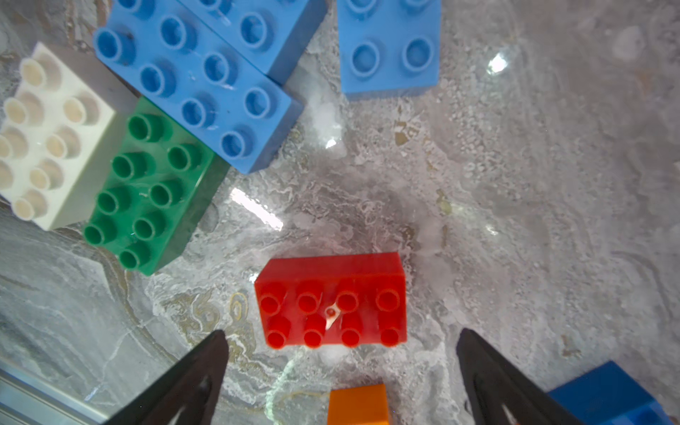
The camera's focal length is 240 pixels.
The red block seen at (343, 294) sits 2 centimetres from the gripper's fingertips.
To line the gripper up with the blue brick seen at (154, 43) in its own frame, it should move 6 centimetres to the left and 10 centimetres up.
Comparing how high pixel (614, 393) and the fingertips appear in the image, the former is lower.
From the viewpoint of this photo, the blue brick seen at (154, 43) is 8 centimetres away.
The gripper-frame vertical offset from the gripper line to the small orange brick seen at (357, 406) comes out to 6 centimetres down.
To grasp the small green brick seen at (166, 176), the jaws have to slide left.
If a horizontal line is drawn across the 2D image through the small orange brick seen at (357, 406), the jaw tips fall above it.
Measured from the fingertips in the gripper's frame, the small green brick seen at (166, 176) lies 7 centimetres to the left, 6 centimetres up and 2 centimetres forward.
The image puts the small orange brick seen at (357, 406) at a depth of 13 centimetres.
